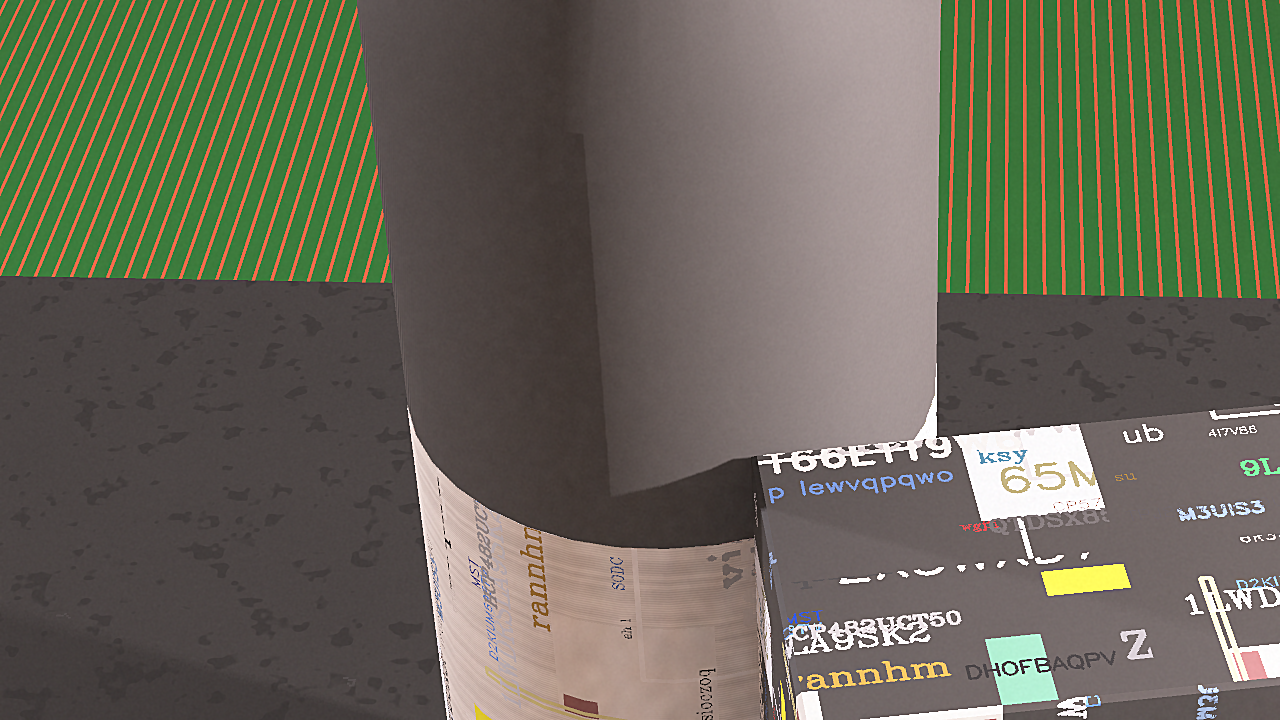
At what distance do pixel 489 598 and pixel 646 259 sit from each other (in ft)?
0.272

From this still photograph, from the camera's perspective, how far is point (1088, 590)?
434 millimetres

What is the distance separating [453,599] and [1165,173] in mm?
1717

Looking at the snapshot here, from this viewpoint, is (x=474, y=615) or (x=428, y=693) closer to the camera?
(x=474, y=615)

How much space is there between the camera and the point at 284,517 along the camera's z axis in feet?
2.360

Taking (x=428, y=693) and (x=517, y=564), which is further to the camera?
(x=428, y=693)

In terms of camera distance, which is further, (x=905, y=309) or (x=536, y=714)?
(x=536, y=714)

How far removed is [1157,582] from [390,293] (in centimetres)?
38.1

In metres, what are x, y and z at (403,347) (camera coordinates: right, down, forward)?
(-0.038, -0.002, 0.489)

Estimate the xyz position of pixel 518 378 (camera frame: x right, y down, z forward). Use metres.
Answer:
(-0.018, 0.003, 0.459)

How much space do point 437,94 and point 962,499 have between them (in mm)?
98

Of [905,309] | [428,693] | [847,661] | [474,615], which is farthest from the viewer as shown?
[428,693]

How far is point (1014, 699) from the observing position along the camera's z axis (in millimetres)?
418

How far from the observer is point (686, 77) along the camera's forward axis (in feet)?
1.388

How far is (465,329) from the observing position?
460 millimetres

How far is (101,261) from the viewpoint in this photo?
215.0cm

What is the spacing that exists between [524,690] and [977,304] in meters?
0.294

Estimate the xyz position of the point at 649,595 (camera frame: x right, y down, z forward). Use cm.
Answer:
(0.1, 3.7, 47.9)

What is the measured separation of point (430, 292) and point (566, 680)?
0.240 feet

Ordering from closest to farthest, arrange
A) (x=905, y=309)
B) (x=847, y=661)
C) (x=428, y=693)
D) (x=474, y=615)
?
(x=847, y=661)
(x=905, y=309)
(x=474, y=615)
(x=428, y=693)

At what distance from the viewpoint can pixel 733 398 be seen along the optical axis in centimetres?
45.6

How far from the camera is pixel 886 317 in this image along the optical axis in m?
0.465

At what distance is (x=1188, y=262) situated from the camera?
2.085 m
